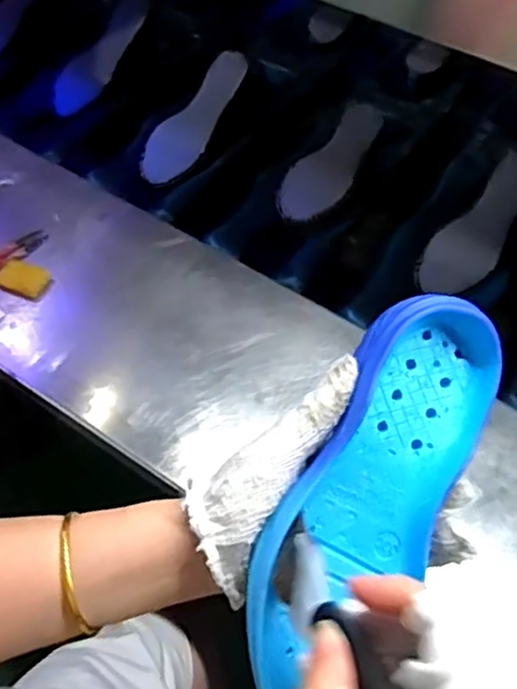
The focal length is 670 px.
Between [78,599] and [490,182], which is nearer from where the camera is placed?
[78,599]

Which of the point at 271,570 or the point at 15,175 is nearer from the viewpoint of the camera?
the point at 271,570

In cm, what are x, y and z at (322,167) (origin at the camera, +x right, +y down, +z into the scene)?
(8.1, -22.5, 82.5)

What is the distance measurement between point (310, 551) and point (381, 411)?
0.09m

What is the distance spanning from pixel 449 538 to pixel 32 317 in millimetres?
497

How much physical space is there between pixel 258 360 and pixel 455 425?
32.4 centimetres

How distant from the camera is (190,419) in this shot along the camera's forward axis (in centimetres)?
63.9

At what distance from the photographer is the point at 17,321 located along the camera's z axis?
70.1cm

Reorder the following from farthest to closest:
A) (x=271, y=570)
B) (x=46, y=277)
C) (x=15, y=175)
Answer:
(x=15, y=175), (x=46, y=277), (x=271, y=570)

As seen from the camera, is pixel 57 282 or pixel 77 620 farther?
pixel 57 282

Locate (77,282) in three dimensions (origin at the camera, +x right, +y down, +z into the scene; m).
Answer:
(-0.195, -0.070, 0.726)

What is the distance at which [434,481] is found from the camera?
0.37m

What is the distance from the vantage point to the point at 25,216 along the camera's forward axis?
771 millimetres

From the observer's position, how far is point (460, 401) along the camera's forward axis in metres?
0.38

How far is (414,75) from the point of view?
3.209 feet

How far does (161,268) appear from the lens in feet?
2.42

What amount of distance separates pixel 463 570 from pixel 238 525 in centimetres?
28.3

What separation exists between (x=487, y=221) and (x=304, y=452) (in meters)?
0.54

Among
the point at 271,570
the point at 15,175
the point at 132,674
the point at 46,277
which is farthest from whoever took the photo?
the point at 15,175

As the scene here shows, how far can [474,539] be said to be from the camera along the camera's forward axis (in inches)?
22.48

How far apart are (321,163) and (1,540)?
0.61m

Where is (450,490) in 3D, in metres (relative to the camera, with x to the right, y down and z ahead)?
(0.103, 0.077, 0.363)

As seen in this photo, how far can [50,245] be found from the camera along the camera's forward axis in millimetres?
752
